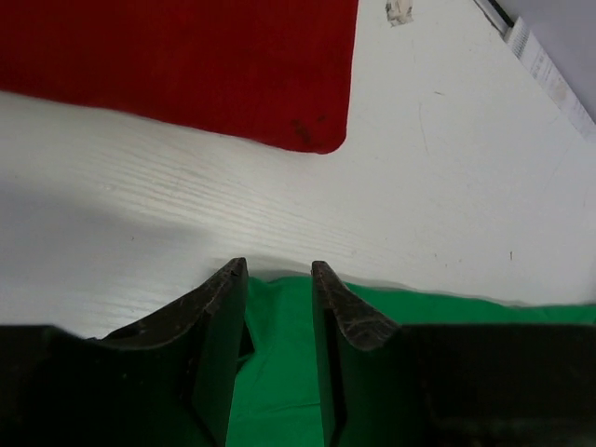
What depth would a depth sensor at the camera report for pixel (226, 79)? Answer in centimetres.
16.4 cm.
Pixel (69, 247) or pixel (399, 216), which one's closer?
Pixel (69, 247).
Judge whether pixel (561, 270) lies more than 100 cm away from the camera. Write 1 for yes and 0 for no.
0
